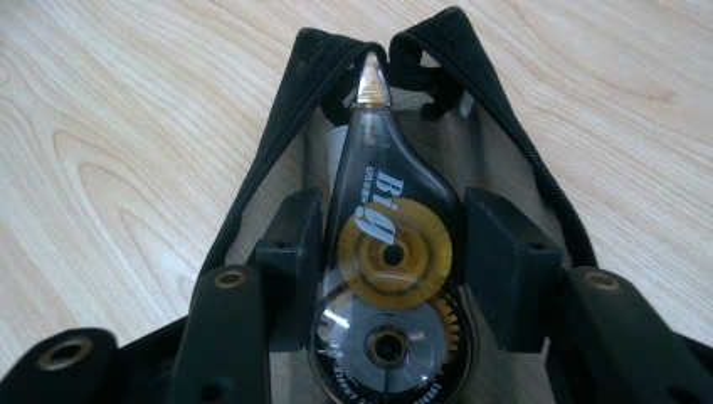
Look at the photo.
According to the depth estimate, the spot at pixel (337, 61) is 4.1 inches from the camera.
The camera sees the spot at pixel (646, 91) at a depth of 7.0 inches.
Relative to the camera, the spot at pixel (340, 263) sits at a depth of 3.7 inches.
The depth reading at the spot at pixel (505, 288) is 3.0 inches.
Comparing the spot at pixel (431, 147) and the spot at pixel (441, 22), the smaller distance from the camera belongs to the spot at pixel (441, 22).
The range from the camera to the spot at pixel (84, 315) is 6.7 inches.
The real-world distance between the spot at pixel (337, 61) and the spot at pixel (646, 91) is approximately 6.6 inches.
